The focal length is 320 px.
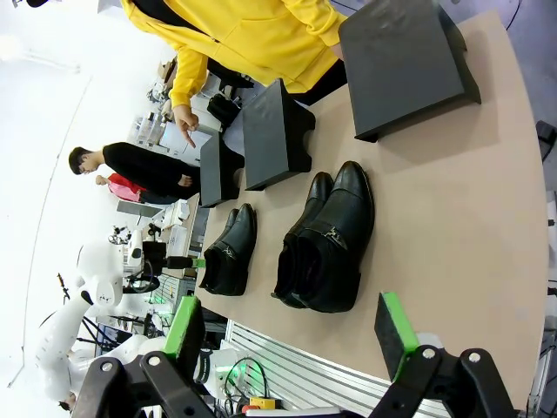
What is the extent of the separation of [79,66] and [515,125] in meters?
5.356

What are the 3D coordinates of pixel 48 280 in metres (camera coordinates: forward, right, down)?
(3.927, -3.593, 1.021)

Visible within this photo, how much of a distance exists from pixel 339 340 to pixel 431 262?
217 mm

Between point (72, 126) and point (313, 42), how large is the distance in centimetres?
475.7

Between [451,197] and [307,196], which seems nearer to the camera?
[451,197]

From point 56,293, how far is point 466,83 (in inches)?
213.41

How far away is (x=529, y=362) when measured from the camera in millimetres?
247

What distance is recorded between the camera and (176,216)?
2.206 metres

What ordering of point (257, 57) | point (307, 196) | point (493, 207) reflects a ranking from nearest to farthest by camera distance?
point (493, 207) → point (307, 196) → point (257, 57)

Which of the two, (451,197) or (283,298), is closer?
(451,197)

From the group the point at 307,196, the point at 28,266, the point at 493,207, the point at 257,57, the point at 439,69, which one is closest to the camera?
the point at 493,207

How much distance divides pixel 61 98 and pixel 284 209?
502.2cm

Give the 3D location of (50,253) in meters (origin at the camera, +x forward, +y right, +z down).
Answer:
(3.970, -3.545, 0.598)

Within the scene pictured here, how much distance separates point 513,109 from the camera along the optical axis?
1.088 feet

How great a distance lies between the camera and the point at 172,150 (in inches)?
159.78

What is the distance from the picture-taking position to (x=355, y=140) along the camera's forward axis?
61.7 cm

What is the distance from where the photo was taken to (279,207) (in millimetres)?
810

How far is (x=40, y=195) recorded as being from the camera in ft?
12.703

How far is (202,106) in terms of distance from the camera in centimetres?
406.6

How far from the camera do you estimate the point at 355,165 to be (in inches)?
21.73

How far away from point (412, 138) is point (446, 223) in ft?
0.542

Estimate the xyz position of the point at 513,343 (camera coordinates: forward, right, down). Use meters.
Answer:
(0.273, 0.272, 0.149)

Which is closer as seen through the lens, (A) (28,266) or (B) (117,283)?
(B) (117,283)
